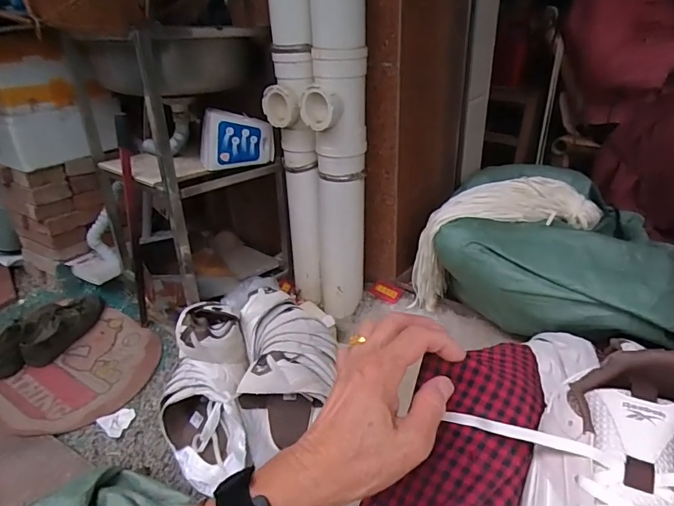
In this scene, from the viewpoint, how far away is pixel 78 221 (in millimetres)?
1394

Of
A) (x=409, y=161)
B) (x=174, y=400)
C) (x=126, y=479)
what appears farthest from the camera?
(x=409, y=161)

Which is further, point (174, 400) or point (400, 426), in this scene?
point (174, 400)

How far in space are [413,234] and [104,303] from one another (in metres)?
0.943

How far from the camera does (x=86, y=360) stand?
3.822ft

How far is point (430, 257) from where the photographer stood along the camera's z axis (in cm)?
101.5

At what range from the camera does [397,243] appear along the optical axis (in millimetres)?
1161

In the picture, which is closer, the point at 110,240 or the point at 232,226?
the point at 110,240

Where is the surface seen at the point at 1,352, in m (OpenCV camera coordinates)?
(-0.819, 0.244, 1.097)

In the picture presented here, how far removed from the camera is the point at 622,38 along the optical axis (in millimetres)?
1078

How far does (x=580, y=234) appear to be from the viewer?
2.980ft

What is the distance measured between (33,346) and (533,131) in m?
1.525

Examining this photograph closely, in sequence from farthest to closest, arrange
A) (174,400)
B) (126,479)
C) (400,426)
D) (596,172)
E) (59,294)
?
(59,294), (596,172), (174,400), (126,479), (400,426)

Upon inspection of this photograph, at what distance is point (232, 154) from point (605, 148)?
0.974 m

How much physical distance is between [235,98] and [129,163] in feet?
0.996

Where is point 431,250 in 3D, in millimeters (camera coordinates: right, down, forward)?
(210, -6, 1002)

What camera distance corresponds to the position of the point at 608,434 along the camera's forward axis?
0.303 m

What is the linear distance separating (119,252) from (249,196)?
428 mm

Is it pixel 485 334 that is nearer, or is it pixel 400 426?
pixel 400 426

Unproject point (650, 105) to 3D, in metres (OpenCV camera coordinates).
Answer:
(0.786, -0.370, 1.125)

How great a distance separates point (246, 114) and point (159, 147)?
0.247 m

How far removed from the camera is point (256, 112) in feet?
3.716

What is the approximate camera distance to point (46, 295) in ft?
4.772
